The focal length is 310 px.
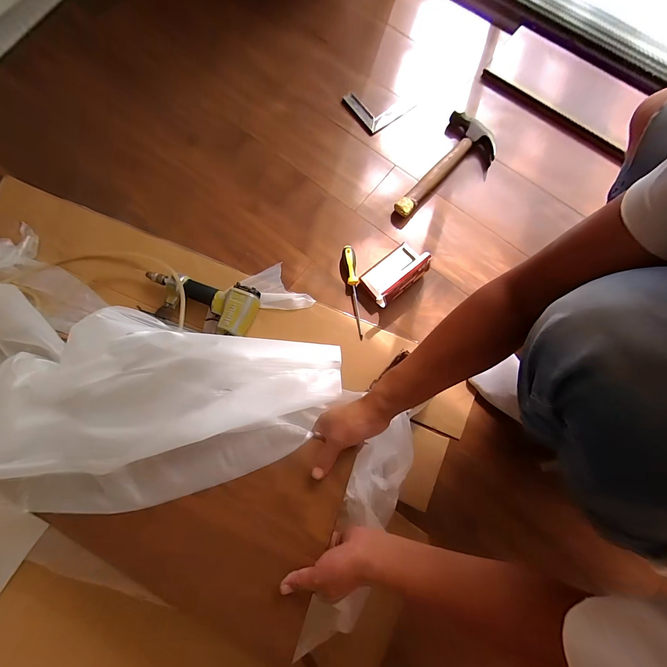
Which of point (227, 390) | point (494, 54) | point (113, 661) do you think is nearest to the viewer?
point (227, 390)

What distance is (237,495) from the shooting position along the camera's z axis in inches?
18.52

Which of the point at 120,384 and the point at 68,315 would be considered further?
the point at 68,315

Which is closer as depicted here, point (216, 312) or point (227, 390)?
point (227, 390)

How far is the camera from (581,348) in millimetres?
243

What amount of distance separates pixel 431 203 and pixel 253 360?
51.3 centimetres

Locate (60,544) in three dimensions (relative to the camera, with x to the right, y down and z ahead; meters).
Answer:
(-0.525, 0.406, 0.597)

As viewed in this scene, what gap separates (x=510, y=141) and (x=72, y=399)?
1.014m

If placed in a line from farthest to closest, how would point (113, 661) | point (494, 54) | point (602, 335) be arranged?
point (494, 54) > point (113, 661) > point (602, 335)

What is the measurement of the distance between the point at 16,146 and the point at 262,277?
0.684 meters

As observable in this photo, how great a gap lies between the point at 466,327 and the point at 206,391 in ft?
1.336

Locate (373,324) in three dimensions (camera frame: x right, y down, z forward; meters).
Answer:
(0.085, -0.020, 0.668)

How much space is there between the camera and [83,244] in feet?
2.318

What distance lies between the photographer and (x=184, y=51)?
74.2 centimetres

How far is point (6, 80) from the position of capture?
2.435 ft

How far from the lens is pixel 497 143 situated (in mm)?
700

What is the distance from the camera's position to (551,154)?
68.3 centimetres

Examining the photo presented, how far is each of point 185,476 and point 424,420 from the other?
44.7 cm

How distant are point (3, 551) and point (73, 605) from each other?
163 millimetres

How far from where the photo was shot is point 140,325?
52.9cm

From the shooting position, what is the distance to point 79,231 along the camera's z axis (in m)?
0.709

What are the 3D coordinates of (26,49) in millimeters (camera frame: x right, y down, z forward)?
(-792, -732, 800)

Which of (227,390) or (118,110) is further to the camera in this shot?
(118,110)
